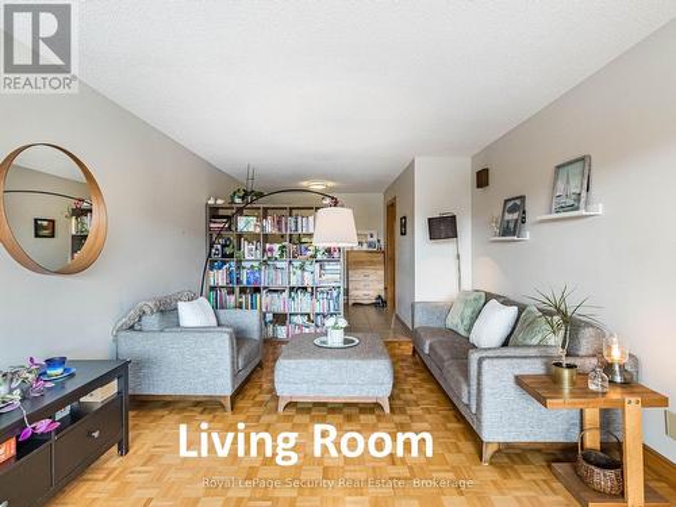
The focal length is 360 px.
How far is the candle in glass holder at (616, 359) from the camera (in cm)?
187.5
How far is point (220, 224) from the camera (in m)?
4.574
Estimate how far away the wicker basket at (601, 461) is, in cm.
179.3
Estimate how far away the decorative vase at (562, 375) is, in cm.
181.0
